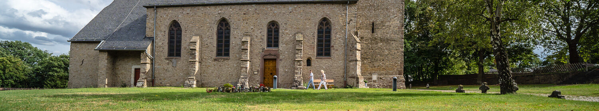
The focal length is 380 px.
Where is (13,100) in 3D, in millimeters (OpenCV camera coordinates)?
(-7925, 1261, 10609)

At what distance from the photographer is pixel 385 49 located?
88.8ft

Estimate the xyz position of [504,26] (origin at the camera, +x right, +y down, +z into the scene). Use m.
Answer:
(12.79, -1.80, 23.94)

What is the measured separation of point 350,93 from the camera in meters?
15.9

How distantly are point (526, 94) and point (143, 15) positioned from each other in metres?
27.6

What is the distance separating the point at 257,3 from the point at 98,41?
13.0 m

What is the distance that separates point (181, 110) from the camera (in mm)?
8242

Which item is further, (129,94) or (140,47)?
(140,47)

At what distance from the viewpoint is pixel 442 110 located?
8219 mm

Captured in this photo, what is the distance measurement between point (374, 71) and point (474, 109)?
60.7 ft

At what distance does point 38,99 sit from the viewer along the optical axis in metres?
11.0

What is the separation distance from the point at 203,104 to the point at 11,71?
4523 cm

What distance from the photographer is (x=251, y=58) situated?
26.9 metres

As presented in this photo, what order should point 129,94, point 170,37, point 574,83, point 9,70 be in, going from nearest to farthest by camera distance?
point 129,94 < point 574,83 < point 170,37 < point 9,70

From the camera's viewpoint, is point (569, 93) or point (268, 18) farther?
point (268, 18)

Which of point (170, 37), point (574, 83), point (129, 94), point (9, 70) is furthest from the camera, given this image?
point (9, 70)

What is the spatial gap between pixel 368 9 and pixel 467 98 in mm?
16243

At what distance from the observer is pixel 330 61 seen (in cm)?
2619

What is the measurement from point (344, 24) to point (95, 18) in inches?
840

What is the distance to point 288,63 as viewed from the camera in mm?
26516

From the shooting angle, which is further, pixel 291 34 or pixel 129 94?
pixel 291 34

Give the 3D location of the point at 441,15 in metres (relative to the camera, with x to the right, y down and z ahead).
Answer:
(7.69, -2.18, 20.73)

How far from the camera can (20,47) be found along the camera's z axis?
5312cm
